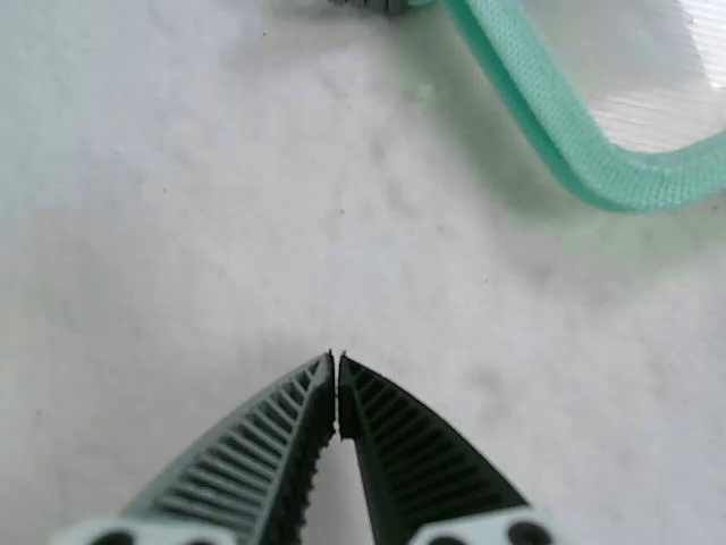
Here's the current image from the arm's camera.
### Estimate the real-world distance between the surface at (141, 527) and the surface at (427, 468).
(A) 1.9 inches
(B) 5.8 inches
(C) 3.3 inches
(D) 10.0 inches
A

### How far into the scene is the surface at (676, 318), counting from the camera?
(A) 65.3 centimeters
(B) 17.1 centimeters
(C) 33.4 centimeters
B

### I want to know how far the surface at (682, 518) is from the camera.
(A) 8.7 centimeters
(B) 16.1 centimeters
B

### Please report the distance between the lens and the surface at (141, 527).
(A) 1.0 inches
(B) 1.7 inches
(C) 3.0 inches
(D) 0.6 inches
C

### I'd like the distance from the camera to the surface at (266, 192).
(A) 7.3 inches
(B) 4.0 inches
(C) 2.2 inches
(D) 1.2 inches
A

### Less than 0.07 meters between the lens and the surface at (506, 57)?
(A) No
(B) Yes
A

